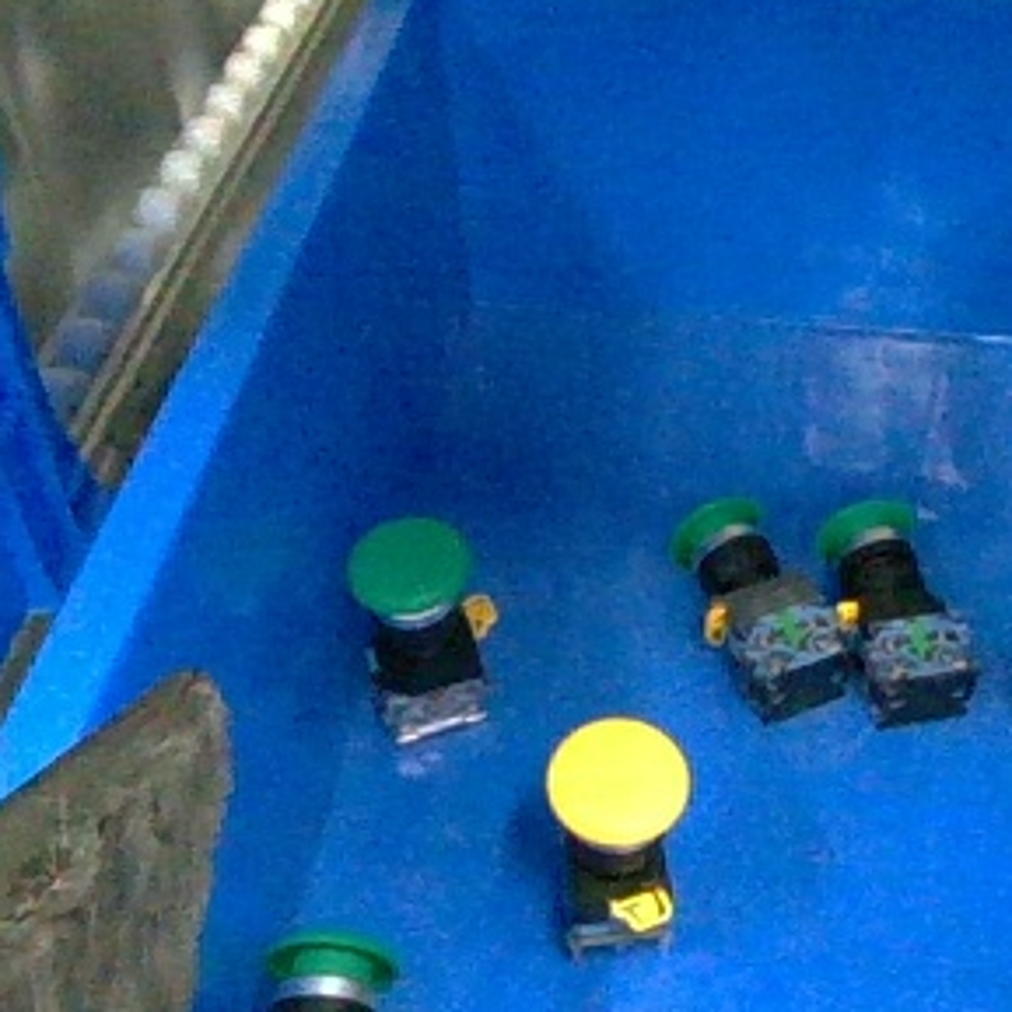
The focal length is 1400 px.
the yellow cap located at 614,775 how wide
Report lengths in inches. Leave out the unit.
1.5

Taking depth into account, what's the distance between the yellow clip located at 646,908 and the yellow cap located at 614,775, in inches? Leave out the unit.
1.8

